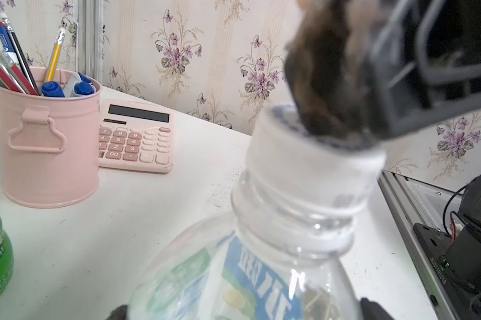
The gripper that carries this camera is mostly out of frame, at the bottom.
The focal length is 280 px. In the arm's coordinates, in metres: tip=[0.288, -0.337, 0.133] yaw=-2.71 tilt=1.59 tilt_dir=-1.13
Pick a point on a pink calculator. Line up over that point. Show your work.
Pink calculator: pixel (136, 139)
Going straight down, the gripper lands: below the picture
Offset right in the picture ~ -0.152 m
Offset up in the picture ~ 0.333 m
Picture right, in the arm's axes = (cos(yaw), sin(yaw)) = (cos(-2.71), sin(-2.71)) = (-0.908, -0.418)
Picture up, in the arm's axes = (-sin(yaw), cos(yaw)) = (0.418, -0.908)
Move = offset right * picture right + offset up * picture up = -0.152 * (-0.908, -0.418) + 0.333 * (0.418, -0.908) = (0.277, -0.239) m
New position = tip + move = (0.288, -0.337) + (0.277, -0.239) = (0.565, -0.576) m
Distance to move = sqrt(0.277**2 + (-0.239)**2) = 0.366 m
Lined up to begin with (within 0.02 m)? 0.366 >= 0.02, so no
